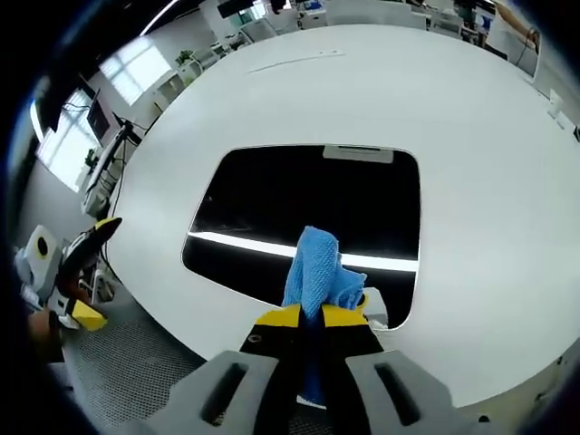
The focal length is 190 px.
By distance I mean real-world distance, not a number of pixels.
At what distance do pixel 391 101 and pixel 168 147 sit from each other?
1.498 ft

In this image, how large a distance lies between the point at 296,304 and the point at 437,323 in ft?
0.355

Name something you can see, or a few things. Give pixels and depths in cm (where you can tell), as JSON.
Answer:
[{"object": "dark rectangular mirror", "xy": [308, 205]}, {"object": "crumpled blue cleaning cloth", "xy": [317, 273], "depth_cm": 10.7}]

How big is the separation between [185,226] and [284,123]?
187 mm

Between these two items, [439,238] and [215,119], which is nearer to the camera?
[439,238]

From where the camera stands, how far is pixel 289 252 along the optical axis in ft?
0.497

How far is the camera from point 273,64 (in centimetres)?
38.6

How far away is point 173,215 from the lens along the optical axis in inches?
8.96

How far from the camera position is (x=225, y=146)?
10.00 inches

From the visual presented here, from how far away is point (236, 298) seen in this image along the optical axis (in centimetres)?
15.3

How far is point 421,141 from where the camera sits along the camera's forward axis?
165mm

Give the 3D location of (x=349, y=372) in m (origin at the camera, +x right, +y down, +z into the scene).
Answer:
(0.017, 0.054, 0.050)

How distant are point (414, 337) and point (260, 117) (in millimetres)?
327

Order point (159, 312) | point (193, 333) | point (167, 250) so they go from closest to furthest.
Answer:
point (193, 333)
point (159, 312)
point (167, 250)

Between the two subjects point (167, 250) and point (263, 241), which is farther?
point (167, 250)

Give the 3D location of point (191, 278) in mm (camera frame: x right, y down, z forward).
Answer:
(-117, 62, 175)

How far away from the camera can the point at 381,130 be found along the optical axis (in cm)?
18.5

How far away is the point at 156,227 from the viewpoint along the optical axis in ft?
0.764
